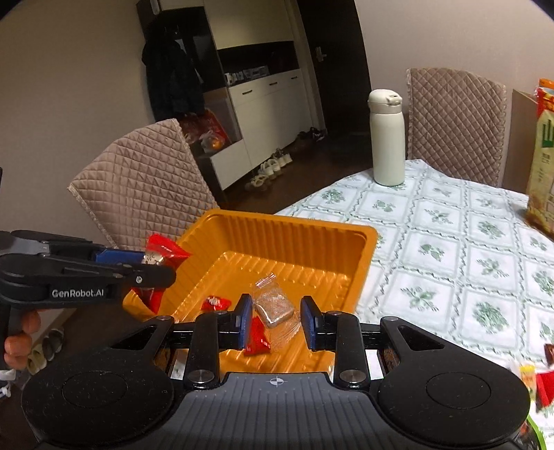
Operator: Between pixel x=327, y=272 and pixel x=172, y=265, how far is it?
1: 124 mm
2: 74 mm
3: 207 mm
Robot: 3
Operator: Of pixel x=416, y=240 and pixel x=447, y=270, which sits deeper in the scene?
1: pixel x=416, y=240
2: pixel x=447, y=270
Robot: 1
Operator: Which one's further back, pixel x=316, y=332 or pixel x=441, y=259?
1: pixel x=441, y=259
2: pixel x=316, y=332
Robot: 1
Operator: Which sits closer to the camera, pixel x=327, y=272 or pixel x=186, y=71, in this frame?
1: pixel x=186, y=71
2: pixel x=327, y=272
Robot: 2
Operator: What is the distance between the camera and pixel x=172, y=265?
1: 429 mm
2: 208 mm
Robot: 2
